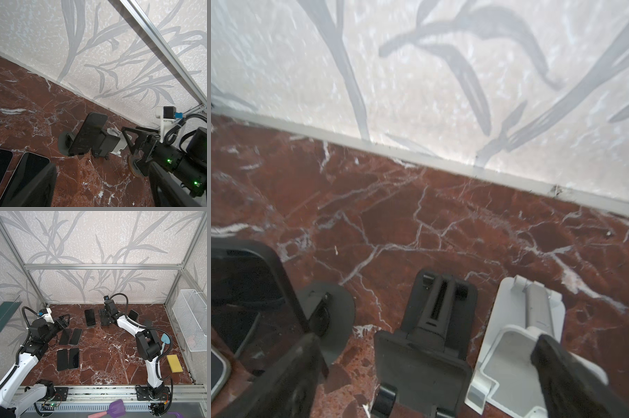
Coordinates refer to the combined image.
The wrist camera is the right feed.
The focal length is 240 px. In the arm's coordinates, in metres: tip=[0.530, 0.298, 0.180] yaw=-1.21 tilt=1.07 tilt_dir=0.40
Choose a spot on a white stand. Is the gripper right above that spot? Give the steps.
White stand: at (505, 307)
Going straight down, the gripper lands at: (430, 359)
Error right in the picture ≈ 0.076 m
Error up in the picture ≈ 0.047 m
Picture right, in the arm's axes = (cos(yaw), sin(yaw)) = (cos(-1.21), sin(-1.21)) = (0.353, -0.936)
Picture up, in the arm's axes = (-sin(yaw), cos(yaw)) = (0.936, 0.353)
Move = error right × picture right + error up × picture up = 0.076 × (0.353, -0.936) + 0.047 × (0.936, 0.353) = (0.071, -0.055) m
Target = tip + move = (0.530, 0.298) + (0.071, -0.055) = (0.601, 0.243) m
Distance to move = √(0.071² + (-0.055)²) = 0.090 m
Lined up (within 0.02 m)? 0.090 ≥ 0.02, so no
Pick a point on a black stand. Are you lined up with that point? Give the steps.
Black stand: at (424, 343)
Going straight down, the gripper lands at: (430, 359)
Error right in the picture ≈ -0.004 m
Error up in the picture ≈ 0.009 m
Picture right, in the arm's axes = (cos(yaw), sin(yaw)) = (cos(-1.21), sin(-1.21)) = (0.353, -0.936)
Picture up, in the arm's axes = (-sin(yaw), cos(yaw)) = (0.936, 0.353)
Move = error right × picture right + error up × picture up = -0.004 × (0.353, -0.936) + 0.009 × (0.936, 0.353) = (0.007, 0.007) m
Target = tip + move = (0.530, 0.298) + (0.007, 0.007) = (0.537, 0.305) m
Distance to move = √(0.007² + 0.007²) = 0.010 m
Lined up (within 0.02 m)? 0.010 < 0.02, so yes
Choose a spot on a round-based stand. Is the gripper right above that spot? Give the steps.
Round-based stand: at (331, 307)
Going straight down, the gripper lands at: (430, 359)
Error right in the picture ≈ -0.115 m
Error up in the picture ≈ 0.055 m
Picture right, in the arm's axes = (cos(yaw), sin(yaw)) = (cos(-1.21), sin(-1.21)) = (0.353, -0.936)
Picture up, in the arm's axes = (-sin(yaw), cos(yaw)) = (0.936, 0.353)
Move = error right × picture right + error up × picture up = -0.115 × (0.353, -0.936) + 0.055 × (0.936, 0.353) = (0.011, 0.127) m
Target = tip + move = (0.530, 0.298) + (0.011, 0.127) = (0.541, 0.425) m
Distance to move = √(0.011² + 0.127²) = 0.127 m
Lined up (within 0.02 m)? 0.127 ≥ 0.02, so no
